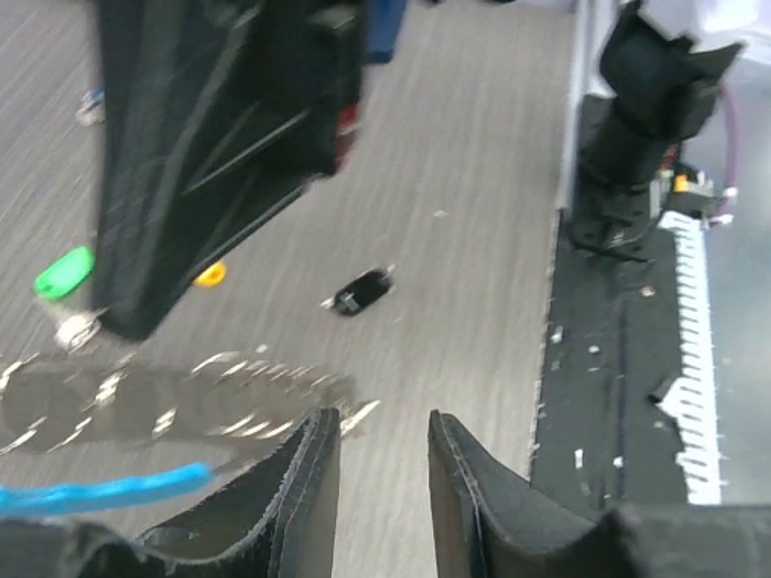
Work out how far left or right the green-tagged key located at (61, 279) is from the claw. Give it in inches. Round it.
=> About 9 in left, I think.
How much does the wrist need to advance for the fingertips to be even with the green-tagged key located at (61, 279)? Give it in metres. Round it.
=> About 0.21 m.
